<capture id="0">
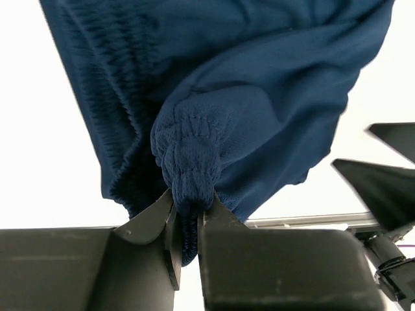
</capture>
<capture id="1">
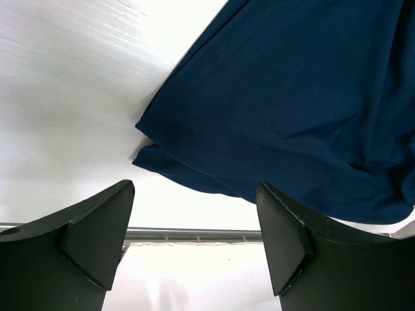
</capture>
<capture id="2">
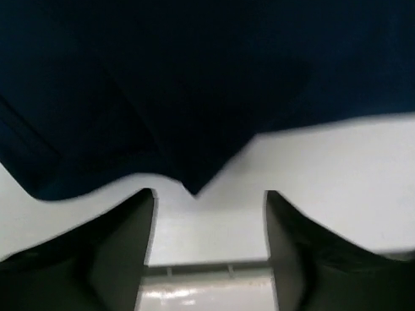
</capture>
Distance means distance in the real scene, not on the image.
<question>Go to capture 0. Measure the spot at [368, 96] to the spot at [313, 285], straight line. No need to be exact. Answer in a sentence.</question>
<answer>A straight line from the spot at [368, 96] to the spot at [313, 285] would be 327 mm long.</answer>
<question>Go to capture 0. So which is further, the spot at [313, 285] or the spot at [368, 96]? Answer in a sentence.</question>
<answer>Of the spot at [313, 285] and the spot at [368, 96], the one farther from the camera is the spot at [368, 96].</answer>
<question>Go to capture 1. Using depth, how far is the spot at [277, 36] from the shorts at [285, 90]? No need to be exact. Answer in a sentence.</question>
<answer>Measured point to point, the spot at [277, 36] and the shorts at [285, 90] are 51 mm apart.</answer>
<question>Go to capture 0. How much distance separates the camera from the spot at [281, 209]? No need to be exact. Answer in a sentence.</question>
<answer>Along the camera's viewing axis, the spot at [281, 209] is 416 mm out.</answer>
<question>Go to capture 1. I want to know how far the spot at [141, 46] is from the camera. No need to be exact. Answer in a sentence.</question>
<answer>The distance from the camera to the spot at [141, 46] is 169 mm.</answer>
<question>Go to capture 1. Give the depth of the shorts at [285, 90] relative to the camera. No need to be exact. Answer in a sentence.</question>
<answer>Looking through the camera, the shorts at [285, 90] are about 225 mm away.</answer>
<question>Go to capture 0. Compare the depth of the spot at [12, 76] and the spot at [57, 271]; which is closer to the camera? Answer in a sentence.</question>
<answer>In the depth comparison of the spot at [12, 76] and the spot at [57, 271], the closer one is the spot at [57, 271].</answer>
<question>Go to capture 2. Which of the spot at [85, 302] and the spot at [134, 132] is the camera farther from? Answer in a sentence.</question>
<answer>Between the spot at [85, 302] and the spot at [134, 132], the object deeper in the scene is the spot at [134, 132].</answer>
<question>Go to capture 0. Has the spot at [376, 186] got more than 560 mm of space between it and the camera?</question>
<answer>nope</answer>
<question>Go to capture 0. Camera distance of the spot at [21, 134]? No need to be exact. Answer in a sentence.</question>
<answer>Measured from the camera, the spot at [21, 134] is 236 mm away.</answer>
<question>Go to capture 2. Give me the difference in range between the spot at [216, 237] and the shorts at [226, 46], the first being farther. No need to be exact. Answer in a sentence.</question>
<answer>The camera's distance to the spot at [216, 237] is greater than its distance to the shorts at [226, 46] by 101 mm.</answer>
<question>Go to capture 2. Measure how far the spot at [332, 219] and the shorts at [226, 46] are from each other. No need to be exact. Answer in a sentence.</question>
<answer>The estimated distance from the shorts at [226, 46] to the spot at [332, 219] is 151 mm.</answer>
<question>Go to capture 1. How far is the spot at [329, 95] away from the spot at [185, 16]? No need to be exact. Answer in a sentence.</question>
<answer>Between the spot at [329, 95] and the spot at [185, 16], the distance is 159 mm.</answer>
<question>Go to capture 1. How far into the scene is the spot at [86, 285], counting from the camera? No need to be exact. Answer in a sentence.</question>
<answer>As far as I can tell, the spot at [86, 285] is 93 mm from the camera.</answer>
